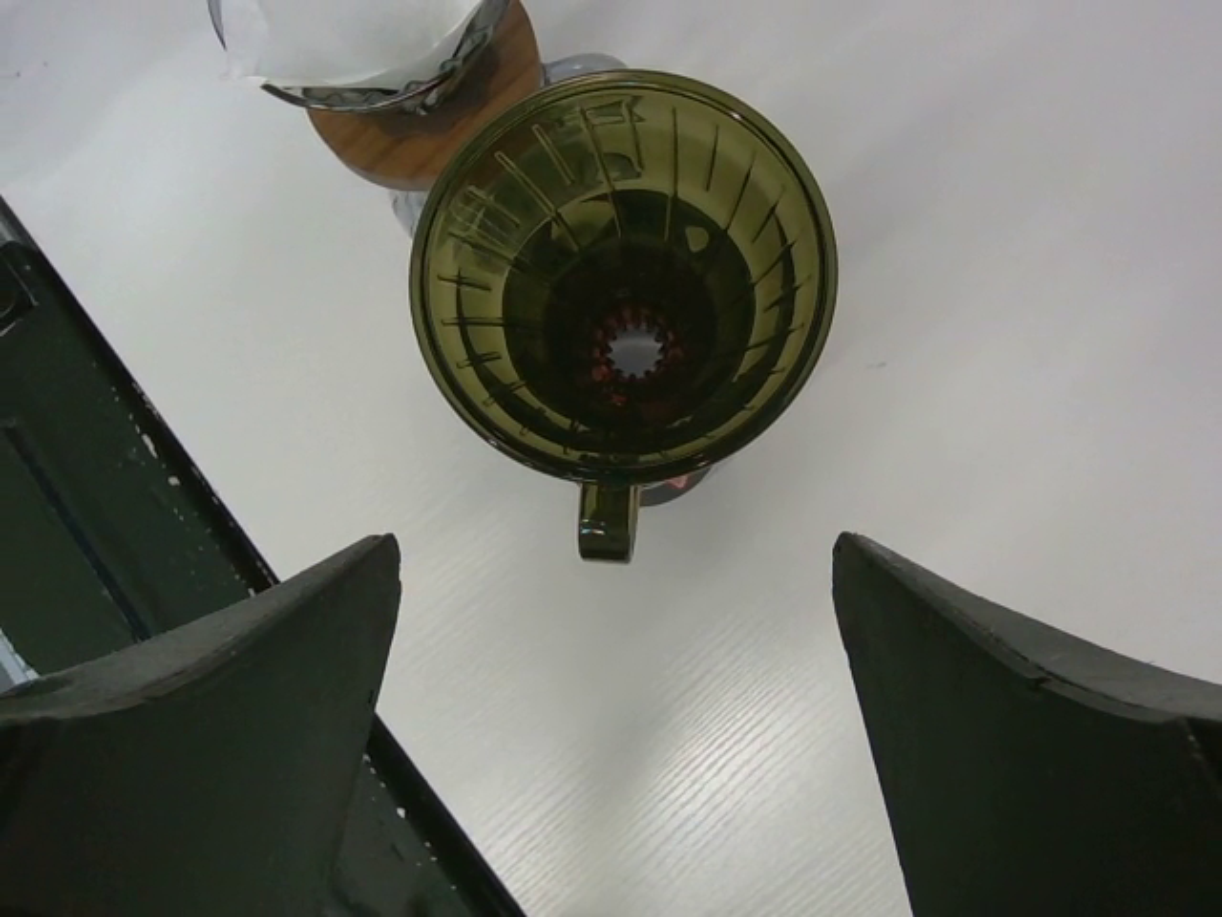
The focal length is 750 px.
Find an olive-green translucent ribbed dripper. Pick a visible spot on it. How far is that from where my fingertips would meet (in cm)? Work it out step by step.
Where the fingertips would meet: pixel (613, 548), depth ≈ 14.9 cm
Olive-green translucent ribbed dripper: pixel (625, 249), depth ≈ 24.3 cm
Forward = object depth - fingertip depth = 24.3 - 14.9 = 9.4 cm
Right of the fingertips ≈ 0.3 cm
Down from the fingertips ≈ -8.7 cm
Straight-line distance = sqrt(forward^2 + right^2 + down^2) = sqrt(9.4^2 + 0.3^2 + (-8.7)^2) = 12.8 cm
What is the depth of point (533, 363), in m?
0.228
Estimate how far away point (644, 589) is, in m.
0.379
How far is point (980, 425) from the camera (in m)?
0.378
